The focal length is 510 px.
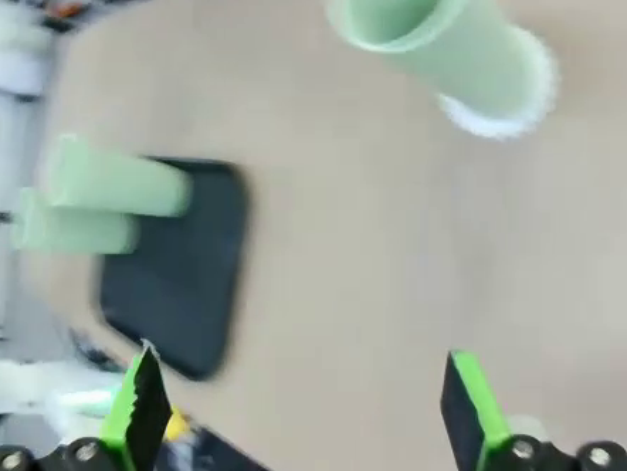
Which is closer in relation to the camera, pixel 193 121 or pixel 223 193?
pixel 223 193

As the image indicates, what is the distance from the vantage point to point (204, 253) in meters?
0.606

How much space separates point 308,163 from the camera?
0.519 meters

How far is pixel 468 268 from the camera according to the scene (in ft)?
1.296

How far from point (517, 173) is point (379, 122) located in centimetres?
14.5

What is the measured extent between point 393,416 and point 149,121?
22.11 inches

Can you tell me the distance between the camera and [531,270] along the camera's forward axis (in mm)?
361

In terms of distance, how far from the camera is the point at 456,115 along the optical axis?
1.367 ft

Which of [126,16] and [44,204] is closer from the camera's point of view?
[44,204]

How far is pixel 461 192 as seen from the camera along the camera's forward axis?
0.406m

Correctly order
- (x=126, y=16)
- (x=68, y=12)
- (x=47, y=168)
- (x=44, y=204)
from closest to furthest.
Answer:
(x=44, y=204) → (x=126, y=16) → (x=47, y=168) → (x=68, y=12)

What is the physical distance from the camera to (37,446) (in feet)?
10.519

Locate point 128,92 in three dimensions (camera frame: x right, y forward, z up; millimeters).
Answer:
(-311, 804, 240)

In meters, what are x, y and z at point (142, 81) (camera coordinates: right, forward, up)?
(-0.276, 0.776, 0.249)

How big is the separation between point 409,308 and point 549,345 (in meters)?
0.125

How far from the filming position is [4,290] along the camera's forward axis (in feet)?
12.501

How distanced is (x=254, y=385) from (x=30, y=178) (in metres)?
4.136
